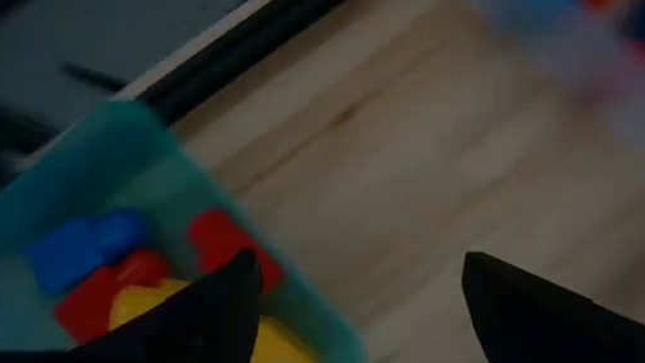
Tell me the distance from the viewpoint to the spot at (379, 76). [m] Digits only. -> 0.274
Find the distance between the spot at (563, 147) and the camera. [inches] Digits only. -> 10.2
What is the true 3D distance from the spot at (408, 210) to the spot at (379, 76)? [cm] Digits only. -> 9.0
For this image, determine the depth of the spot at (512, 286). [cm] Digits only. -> 8.3
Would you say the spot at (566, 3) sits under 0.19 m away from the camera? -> no
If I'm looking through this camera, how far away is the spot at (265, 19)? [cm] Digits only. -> 26.8
